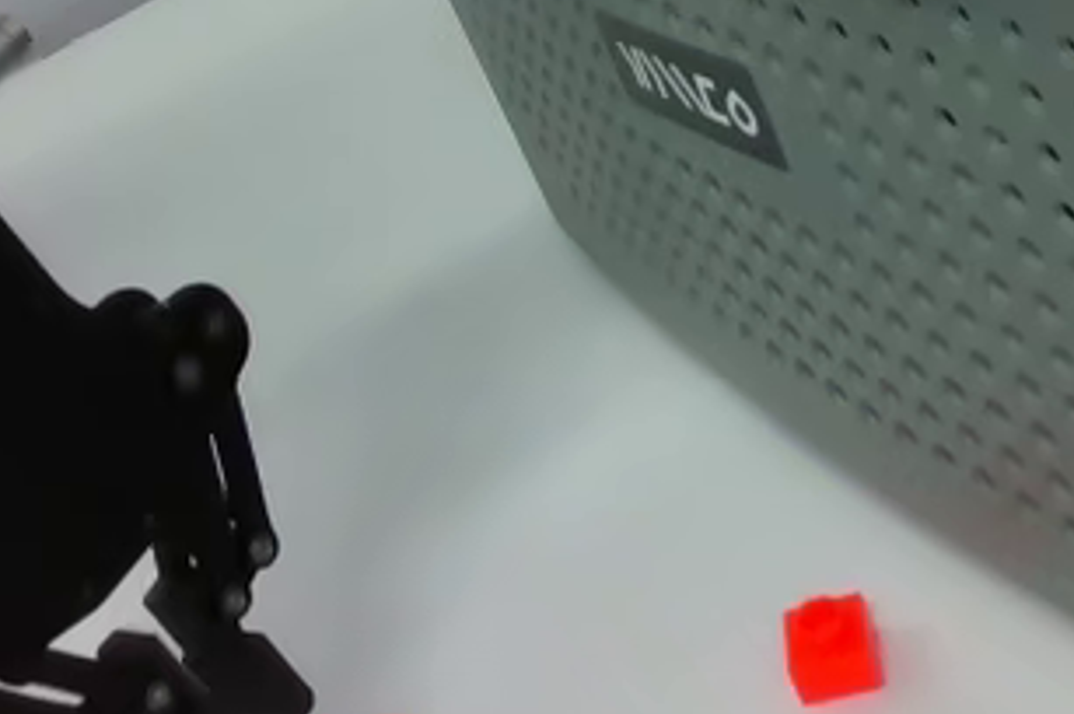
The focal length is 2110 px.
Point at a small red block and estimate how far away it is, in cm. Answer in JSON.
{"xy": [830, 631], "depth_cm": 38.5}
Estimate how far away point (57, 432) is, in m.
0.338
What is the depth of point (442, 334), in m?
0.525
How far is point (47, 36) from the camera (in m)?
0.799
